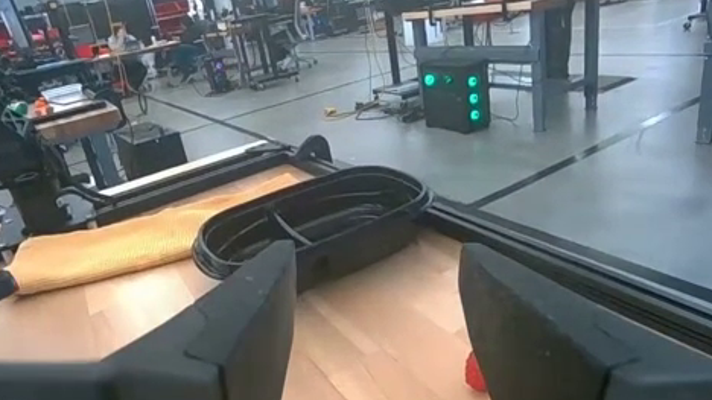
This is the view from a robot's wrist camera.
Question: Check the distance from my fingertips to the small black rounded-rectangle plastic tub at column 346, row 213. Roughly is fine. Reply in plain English.
Answer: Looks like 444 millimetres.

